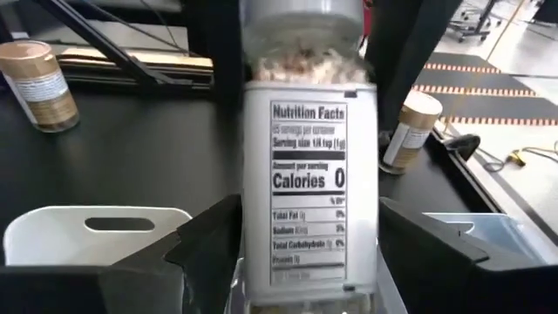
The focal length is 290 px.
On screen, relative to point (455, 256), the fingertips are higher.
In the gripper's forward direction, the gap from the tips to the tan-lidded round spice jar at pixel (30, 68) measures 276mm.
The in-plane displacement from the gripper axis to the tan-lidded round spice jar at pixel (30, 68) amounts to 330mm left and 40mm up.
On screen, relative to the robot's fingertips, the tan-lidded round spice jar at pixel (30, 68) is higher.
